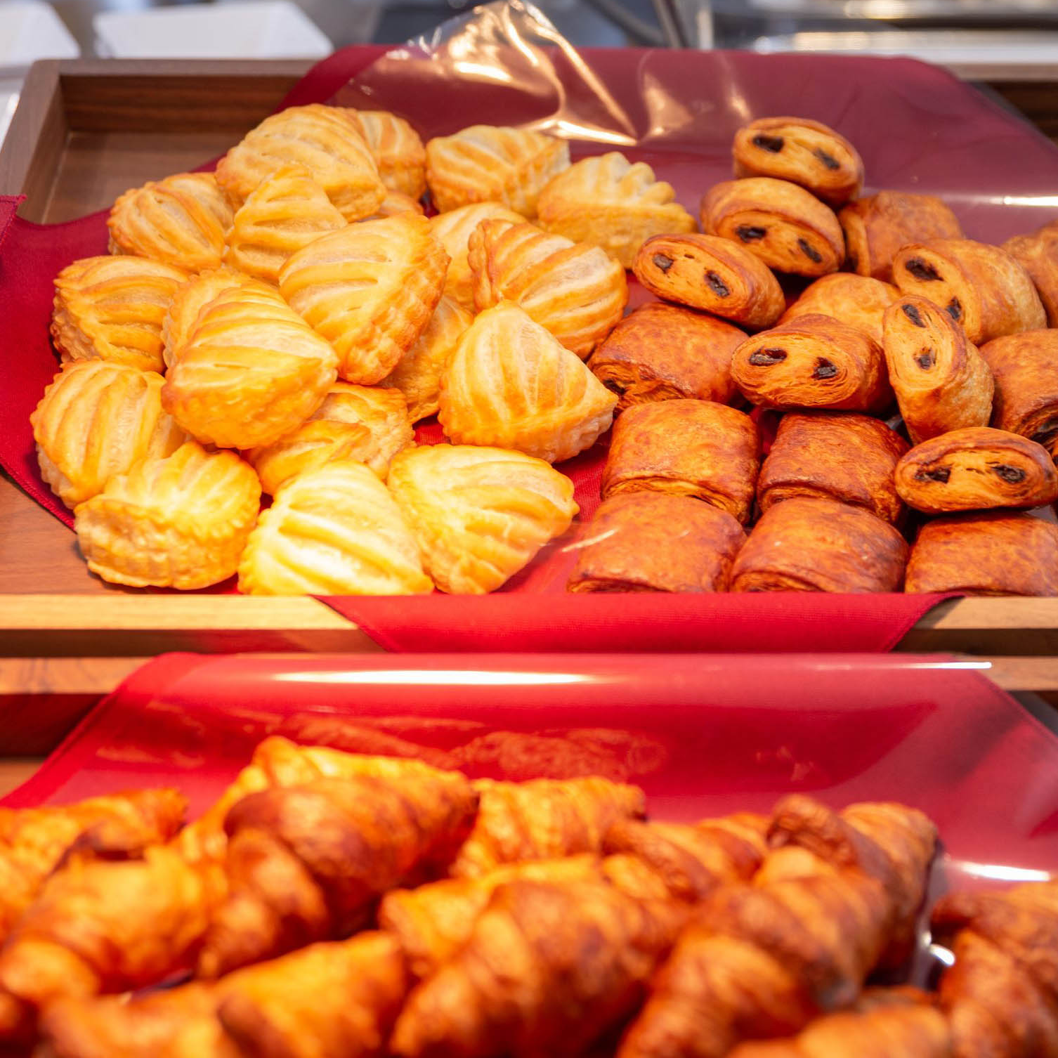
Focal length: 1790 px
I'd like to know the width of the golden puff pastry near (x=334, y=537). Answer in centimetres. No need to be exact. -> 6cm
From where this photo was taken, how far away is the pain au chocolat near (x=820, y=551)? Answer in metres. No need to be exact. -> 0.66m
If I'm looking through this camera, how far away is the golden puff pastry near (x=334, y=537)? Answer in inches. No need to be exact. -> 26in
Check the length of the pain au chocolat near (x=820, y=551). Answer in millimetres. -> 64mm
